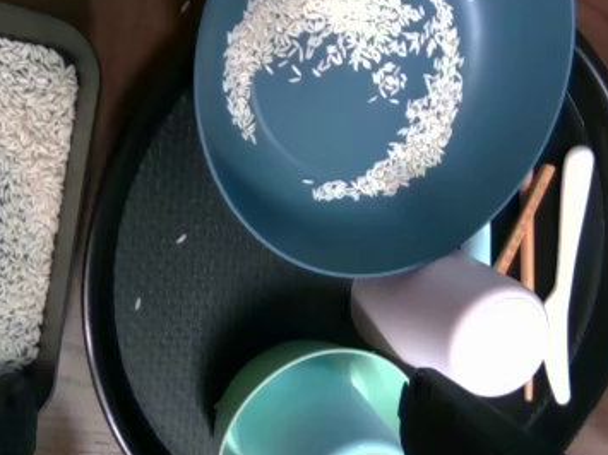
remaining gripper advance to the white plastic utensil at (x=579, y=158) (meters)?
0.256 m more.
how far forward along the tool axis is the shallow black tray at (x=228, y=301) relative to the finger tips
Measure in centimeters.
Around 18.0 cm to go.
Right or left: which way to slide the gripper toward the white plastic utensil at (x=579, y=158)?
Going by the photo, right.
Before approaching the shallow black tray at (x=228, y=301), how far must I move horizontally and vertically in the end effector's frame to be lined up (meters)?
Shift 0.004 m right and 0.111 m down.
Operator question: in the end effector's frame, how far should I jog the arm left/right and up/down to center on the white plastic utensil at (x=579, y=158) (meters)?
Shift 0.227 m right and 0.056 m down.
